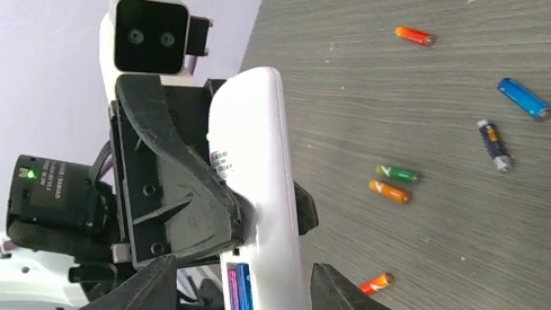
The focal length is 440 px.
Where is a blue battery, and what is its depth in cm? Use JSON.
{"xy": [515, 91], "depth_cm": 29.4}
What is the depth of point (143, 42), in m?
0.246
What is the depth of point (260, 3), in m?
0.696
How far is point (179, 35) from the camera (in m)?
0.251
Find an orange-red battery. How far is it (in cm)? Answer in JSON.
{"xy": [408, 34], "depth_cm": 38.9}
